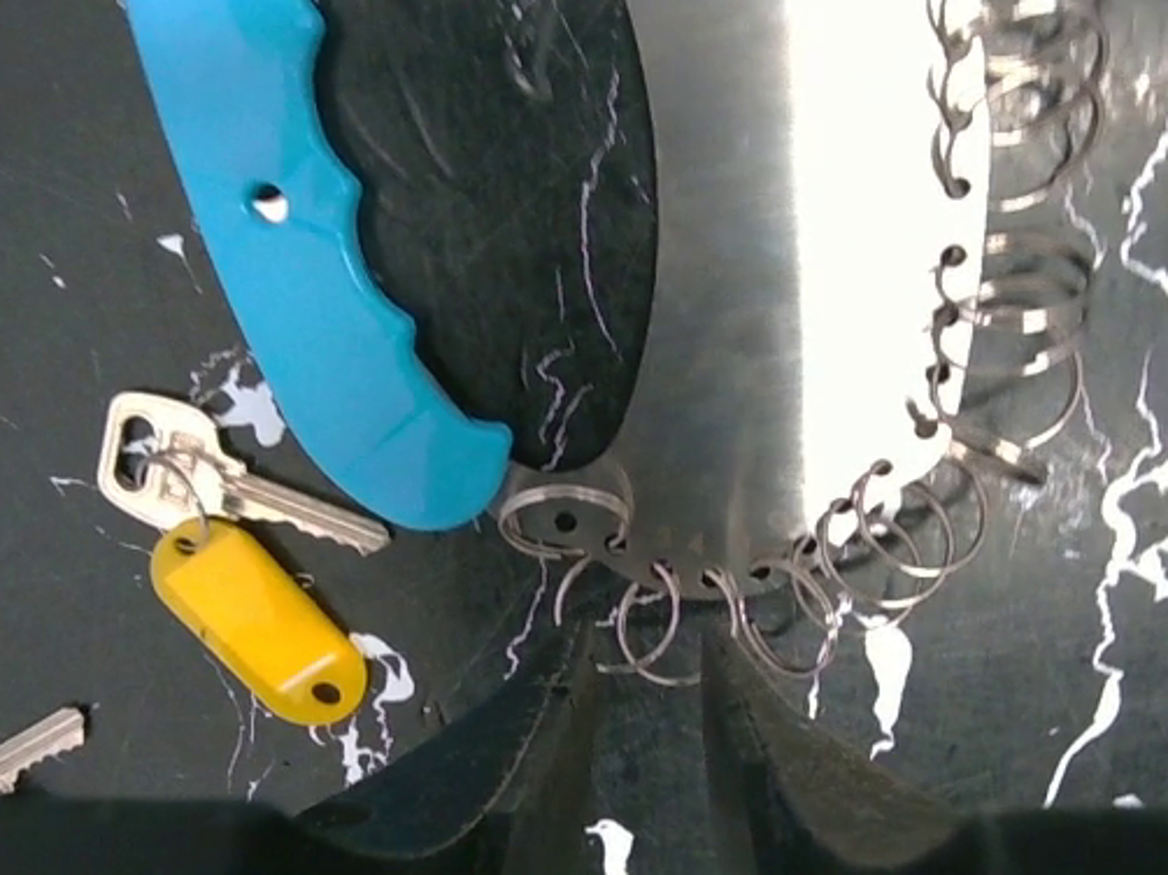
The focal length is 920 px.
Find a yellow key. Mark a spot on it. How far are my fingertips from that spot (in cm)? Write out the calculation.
Where the fingertips would meet: pixel (646, 649), depth ≈ 14.9 cm
Yellow key: pixel (217, 578), depth ≈ 17.0 cm
Forward = object depth - fingertip depth = 17.0 - 14.9 = 2.1 cm
Right of the fingertips ≈ -8.0 cm
Down from the fingertips ≈ -1.1 cm
Distance = sqrt(forward^2 + right^2 + down^2) = sqrt(2.1^2 + (-8.0)^2 + (-1.1)^2) = 8.3 cm
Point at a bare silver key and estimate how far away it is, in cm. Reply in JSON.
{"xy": [196, 473], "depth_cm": 16.5}
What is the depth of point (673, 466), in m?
0.162
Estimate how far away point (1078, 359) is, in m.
0.151
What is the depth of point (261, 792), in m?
0.198
